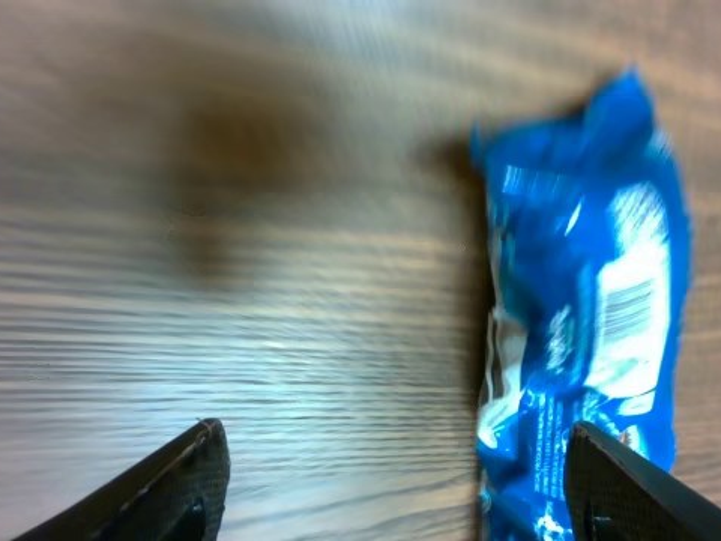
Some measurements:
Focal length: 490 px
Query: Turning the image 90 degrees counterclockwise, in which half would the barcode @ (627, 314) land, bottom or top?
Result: top
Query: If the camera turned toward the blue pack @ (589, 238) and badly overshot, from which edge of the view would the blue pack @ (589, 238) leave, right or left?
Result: left
